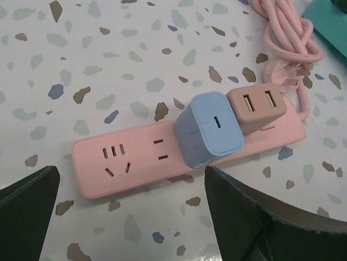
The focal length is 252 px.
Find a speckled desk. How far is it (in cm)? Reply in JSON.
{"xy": [12, 50], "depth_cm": 22.7}
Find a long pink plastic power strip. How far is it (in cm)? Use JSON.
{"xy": [128, 167], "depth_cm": 18.7}
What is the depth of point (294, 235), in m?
0.063
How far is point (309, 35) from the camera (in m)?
0.252
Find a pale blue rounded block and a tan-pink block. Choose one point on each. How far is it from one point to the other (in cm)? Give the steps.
Pale blue rounded block: at (208, 131), depth: about 15.7 cm
Tan-pink block: at (256, 105), depth: about 16.7 cm
Gap across the image: about 3.9 cm
Depth gap = 16.7 - 15.7 = 1.0 cm
Total distance = sqrt(gap across the image^2 + depth gap^2) = sqrt(3.9^2 + 1.0^2) = 4.0 cm
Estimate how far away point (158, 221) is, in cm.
20.1
